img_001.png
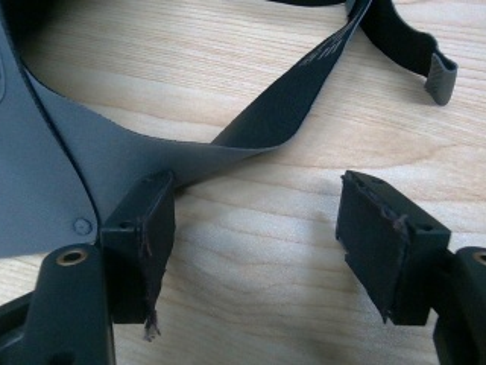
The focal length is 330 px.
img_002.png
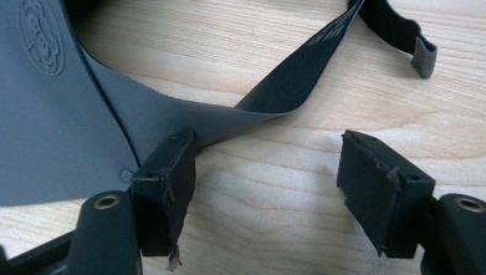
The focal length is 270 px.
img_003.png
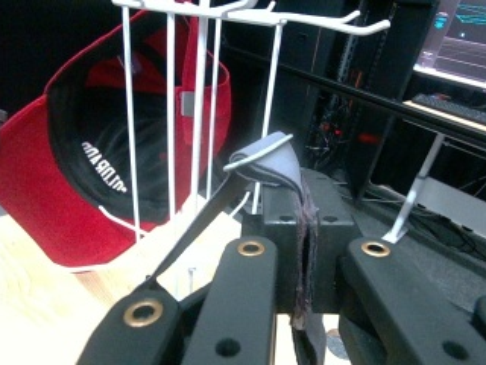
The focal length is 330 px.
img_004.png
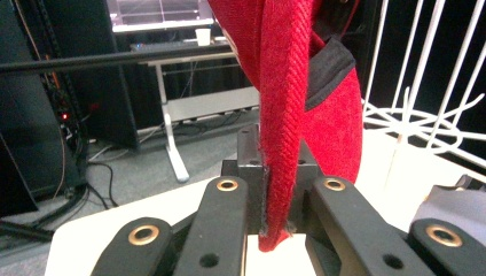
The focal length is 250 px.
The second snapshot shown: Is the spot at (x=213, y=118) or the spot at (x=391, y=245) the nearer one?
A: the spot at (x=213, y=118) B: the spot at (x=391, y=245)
B
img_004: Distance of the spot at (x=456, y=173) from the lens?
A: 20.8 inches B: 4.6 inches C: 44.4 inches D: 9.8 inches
A
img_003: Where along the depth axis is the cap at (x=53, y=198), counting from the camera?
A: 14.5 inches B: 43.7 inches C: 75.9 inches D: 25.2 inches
A
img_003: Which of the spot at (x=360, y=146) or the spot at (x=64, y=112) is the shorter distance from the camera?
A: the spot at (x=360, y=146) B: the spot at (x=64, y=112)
B
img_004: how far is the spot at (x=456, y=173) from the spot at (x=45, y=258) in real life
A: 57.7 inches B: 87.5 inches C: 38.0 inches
A
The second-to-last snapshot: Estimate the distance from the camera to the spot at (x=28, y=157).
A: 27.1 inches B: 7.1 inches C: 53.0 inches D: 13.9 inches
D
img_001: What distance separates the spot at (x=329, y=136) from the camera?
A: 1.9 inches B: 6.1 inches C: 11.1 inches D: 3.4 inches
B
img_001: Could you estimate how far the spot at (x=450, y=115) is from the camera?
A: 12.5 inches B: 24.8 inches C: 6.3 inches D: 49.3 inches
C
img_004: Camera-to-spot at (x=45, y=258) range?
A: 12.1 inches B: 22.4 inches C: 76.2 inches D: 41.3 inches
D
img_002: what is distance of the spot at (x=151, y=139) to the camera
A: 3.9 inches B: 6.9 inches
A
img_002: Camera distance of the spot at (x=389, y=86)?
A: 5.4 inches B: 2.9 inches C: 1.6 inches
A
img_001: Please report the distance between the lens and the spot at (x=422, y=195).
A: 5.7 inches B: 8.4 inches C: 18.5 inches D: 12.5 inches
A
